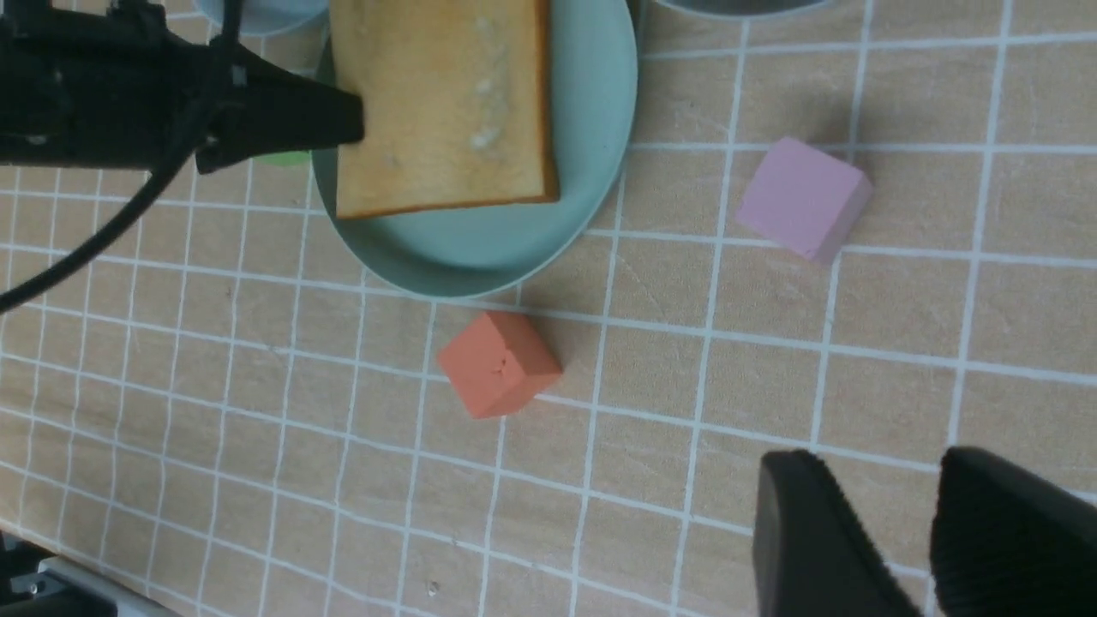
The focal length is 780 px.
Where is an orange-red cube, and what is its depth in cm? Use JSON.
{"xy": [498, 363], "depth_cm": 35.0}
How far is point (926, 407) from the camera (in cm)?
29.9
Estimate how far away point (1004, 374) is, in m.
0.288
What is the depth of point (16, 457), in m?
0.576
